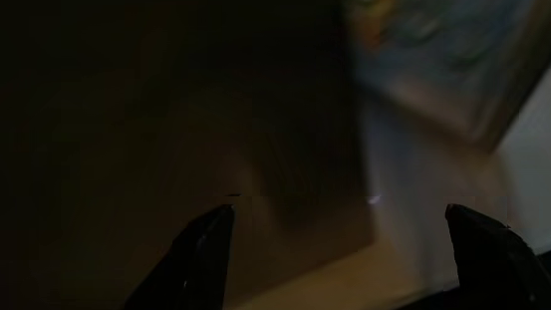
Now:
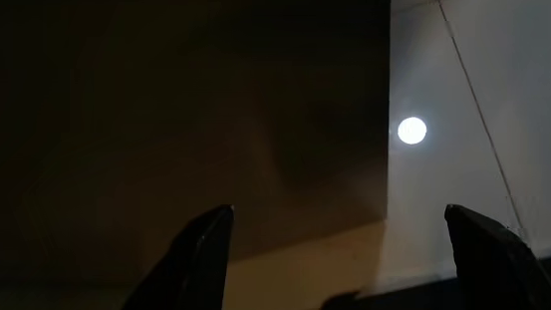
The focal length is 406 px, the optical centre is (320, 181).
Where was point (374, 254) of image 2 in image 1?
[367, 278]
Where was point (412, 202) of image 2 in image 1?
[396, 226]
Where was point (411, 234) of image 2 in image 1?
[399, 255]
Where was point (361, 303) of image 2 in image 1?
out of view
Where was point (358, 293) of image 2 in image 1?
out of view
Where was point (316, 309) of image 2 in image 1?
out of view
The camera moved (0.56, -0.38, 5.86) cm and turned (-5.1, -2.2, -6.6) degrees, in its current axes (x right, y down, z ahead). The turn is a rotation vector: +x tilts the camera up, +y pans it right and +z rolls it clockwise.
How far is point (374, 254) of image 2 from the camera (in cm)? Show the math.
In image 1: (367, 278)
Lens distortion: small
With the camera's turn undone = (367, 278) rotated by (5.1, 2.2, 6.6) degrees = (373, 246)
Shift in y = 246 − 254 = -8 px, too small to triangulate
Depth ≈ 72.8 cm
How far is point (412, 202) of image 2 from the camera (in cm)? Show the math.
In image 1: (396, 226)
Lens distortion: small
With the camera's turn undone = (396, 226) rotated by (5.1, 2.2, 6.6) degrees = (408, 199)
Shift in x = 408 − 412 = -4 px, too small to triangulate
Depth ≈ 73.8 cm
